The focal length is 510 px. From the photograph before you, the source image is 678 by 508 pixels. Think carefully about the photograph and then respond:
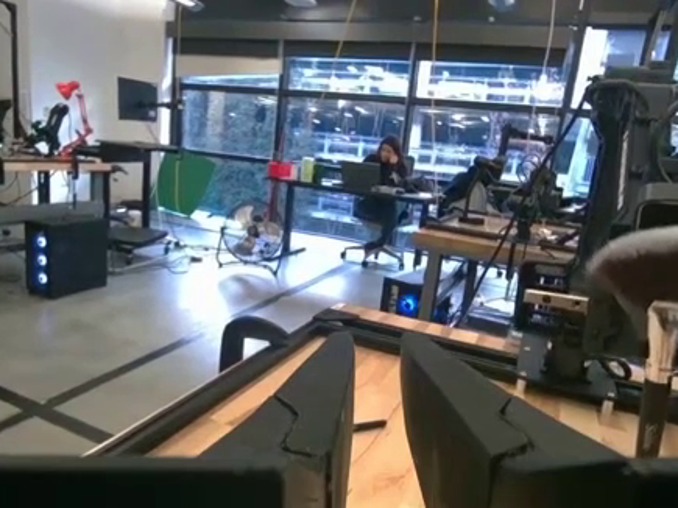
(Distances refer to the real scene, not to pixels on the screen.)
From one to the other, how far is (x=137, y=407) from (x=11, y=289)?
6.260ft

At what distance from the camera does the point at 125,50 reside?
4.75 m

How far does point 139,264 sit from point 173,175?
4.872 feet

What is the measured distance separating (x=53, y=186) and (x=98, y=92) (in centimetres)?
117.0

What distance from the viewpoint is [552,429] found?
6.5 cm

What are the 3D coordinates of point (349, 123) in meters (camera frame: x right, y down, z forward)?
(0.103, -1.255, 4.924)

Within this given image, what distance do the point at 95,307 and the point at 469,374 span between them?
3.51 m

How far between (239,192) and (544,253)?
409.0 centimetres

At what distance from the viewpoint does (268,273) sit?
437.4 cm

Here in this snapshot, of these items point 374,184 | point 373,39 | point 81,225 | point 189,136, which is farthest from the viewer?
point 189,136

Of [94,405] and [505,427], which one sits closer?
[505,427]

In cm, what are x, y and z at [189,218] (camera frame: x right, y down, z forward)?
(-162.3, -37.7, 546.5)

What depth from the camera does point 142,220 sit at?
4895 millimetres

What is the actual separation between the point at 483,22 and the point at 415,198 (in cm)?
174.7

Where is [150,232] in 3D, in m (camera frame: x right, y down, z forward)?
(-1.646, -0.182, 4.386)

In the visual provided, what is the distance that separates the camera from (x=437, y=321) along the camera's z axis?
8.184 ft

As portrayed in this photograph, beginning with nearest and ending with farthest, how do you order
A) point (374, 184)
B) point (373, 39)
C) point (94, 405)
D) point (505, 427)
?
point (505, 427) < point (94, 405) < point (374, 184) < point (373, 39)

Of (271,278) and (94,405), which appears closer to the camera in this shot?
(94,405)

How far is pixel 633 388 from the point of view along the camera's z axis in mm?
673

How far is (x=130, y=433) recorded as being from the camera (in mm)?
463

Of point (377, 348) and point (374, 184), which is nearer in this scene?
point (377, 348)

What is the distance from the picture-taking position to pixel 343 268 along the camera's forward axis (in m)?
4.73

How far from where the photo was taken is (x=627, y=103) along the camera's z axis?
0.52 meters
